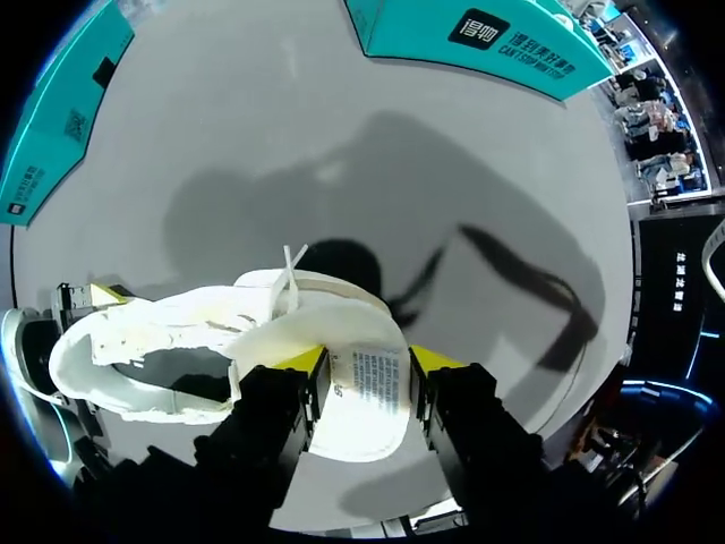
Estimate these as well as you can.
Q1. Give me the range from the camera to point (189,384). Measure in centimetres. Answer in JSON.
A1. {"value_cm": 15.9}

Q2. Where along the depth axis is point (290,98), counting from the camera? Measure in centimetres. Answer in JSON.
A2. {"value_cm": 17.6}

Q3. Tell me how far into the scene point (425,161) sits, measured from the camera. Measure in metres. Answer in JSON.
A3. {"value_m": 0.199}

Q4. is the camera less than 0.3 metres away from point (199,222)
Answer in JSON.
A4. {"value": true}

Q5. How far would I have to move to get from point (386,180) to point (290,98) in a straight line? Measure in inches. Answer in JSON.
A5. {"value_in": 4.8}

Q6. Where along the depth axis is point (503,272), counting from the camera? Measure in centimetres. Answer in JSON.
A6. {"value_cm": 21.6}

